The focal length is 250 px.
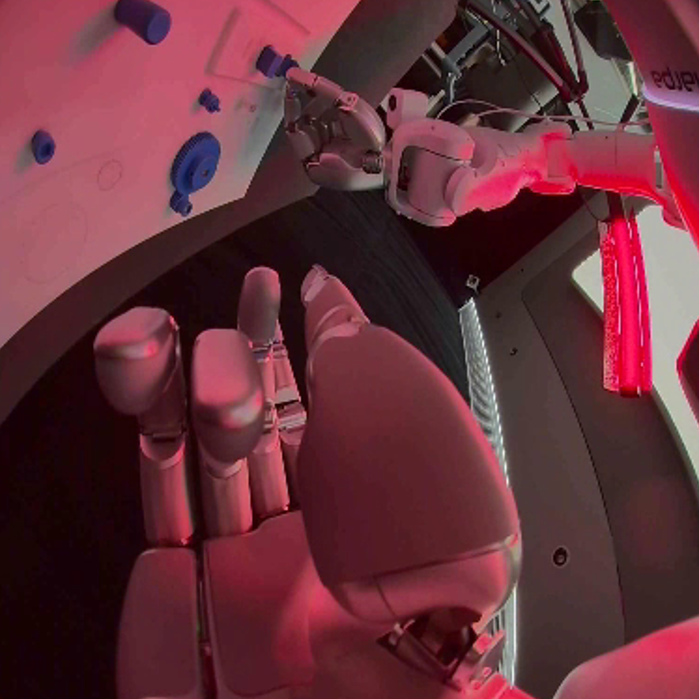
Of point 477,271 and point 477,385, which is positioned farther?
point 477,271

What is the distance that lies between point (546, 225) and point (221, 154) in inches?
138.23

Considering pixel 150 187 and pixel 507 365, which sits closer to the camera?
pixel 150 187

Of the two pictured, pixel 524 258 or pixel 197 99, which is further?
pixel 524 258

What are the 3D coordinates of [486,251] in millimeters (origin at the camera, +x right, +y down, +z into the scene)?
(1666, -951, 2711)

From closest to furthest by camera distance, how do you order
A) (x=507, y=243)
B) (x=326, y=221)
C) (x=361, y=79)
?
(x=361, y=79)
(x=326, y=221)
(x=507, y=243)

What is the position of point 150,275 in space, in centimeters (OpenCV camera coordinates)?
(-27.7, -8.6, 27.7)

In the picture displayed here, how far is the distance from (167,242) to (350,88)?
404mm

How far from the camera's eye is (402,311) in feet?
5.487

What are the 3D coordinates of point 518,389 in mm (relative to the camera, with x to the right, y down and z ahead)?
(1397, 253, 1799)

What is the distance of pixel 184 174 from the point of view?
0.200m

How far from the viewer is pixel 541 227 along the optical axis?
2437mm

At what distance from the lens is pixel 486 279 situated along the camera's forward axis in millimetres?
2854

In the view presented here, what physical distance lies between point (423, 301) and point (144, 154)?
82.30 inches

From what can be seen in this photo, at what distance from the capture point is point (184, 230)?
11.52 inches

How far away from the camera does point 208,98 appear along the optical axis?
162 millimetres

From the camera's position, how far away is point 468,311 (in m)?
2.893

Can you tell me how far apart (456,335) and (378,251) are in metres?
1.292

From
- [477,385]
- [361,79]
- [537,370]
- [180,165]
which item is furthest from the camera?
[477,385]

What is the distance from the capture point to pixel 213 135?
0.214 m

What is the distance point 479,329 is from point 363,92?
99.79 inches

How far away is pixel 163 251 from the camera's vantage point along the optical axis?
275 millimetres

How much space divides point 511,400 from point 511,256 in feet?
5.419
